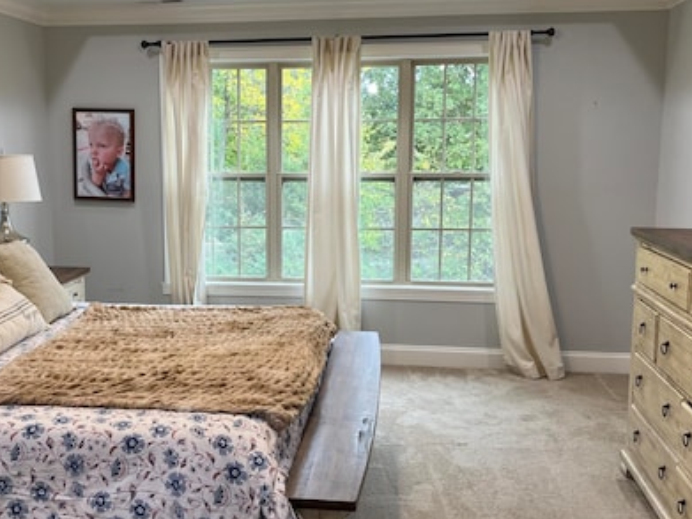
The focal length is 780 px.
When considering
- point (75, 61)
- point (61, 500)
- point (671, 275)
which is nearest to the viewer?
point (61, 500)

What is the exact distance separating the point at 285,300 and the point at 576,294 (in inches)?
72.4

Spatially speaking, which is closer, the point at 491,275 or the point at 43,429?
the point at 43,429

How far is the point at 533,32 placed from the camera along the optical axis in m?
4.81

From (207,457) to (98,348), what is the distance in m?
1.05

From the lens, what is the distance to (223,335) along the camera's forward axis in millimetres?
3274

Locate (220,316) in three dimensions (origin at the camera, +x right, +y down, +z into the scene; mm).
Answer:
(-590, 266, 3608)

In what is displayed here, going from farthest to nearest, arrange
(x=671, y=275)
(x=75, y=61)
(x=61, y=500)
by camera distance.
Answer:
(x=75, y=61) → (x=671, y=275) → (x=61, y=500)

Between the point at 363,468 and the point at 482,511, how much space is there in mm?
1058

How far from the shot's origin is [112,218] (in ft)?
16.9

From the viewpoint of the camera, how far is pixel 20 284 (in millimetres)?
3406

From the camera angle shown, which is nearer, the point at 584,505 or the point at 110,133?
the point at 584,505

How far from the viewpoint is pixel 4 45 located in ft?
14.4

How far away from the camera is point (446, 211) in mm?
5129

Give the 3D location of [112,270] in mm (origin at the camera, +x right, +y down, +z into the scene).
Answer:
(-1599, 74, 5198)

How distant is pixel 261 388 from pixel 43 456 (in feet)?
2.32

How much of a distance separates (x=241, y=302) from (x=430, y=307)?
4.10 feet

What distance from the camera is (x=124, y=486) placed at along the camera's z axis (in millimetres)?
2178

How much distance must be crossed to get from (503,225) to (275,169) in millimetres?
1494

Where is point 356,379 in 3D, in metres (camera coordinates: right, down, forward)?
(0.04, 0.48, 3.15)

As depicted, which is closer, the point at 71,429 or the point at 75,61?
the point at 71,429

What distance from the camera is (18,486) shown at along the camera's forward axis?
7.16 ft

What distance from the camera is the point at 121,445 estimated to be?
7.16ft
